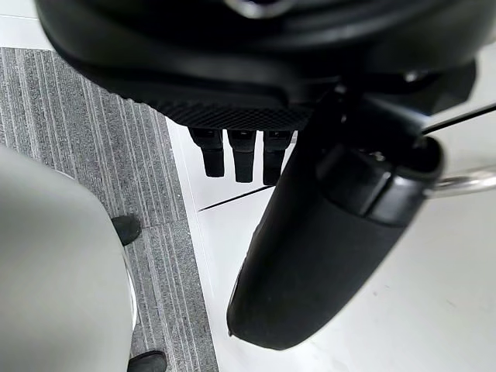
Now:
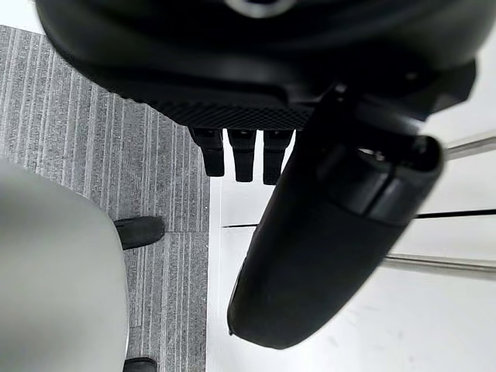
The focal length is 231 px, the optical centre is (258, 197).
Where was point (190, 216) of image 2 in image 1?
[164, 207]
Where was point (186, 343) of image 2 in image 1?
[189, 328]
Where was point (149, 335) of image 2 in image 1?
[151, 329]
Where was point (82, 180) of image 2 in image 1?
hidden
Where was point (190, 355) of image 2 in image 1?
[196, 338]
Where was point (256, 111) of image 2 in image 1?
on the gripper
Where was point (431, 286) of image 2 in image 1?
hidden
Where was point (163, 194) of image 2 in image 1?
[129, 191]
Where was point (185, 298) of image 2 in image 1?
[178, 288]
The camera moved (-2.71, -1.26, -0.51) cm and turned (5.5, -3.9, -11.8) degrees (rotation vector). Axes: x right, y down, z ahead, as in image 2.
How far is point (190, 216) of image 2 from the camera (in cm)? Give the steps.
Match in image 1: (164, 207)
Lens distortion: small
Corrected for the turn = (164, 207) rotated by (-5.5, 3.9, 11.8) degrees = (179, 211)
Shift in x = 179 - 190 = -11 px
Pixels from centre = 179 - 258 = -79 px
Depth = (focal length * move right - pixels from centre * move ahead) / shift = (231 * (-2.71) - (-79) * (-0.51)) / (-11) = (-626.01 - 40.29) / (-11) = -666.3 / (-11) = 60.6 cm
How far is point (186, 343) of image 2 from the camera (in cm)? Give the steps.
Match in image 1: (189, 328)
Lens distortion: small
Corrected for the turn = (189, 328) rotated by (-5.5, 3.9, 11.8) degrees = (174, 339)
Shift in x = 174 - 186 = -12 px
Pixels from centre = 174 - 258 = -84 px
Depth = (focal length * move right - pixels from centre * move ahead) / shift = (231 * (-2.71) - (-84) * (-0.51)) / (-12) = (-626.01 - 42.84) / (-12) = -668.85 / (-12) = 55.7 cm
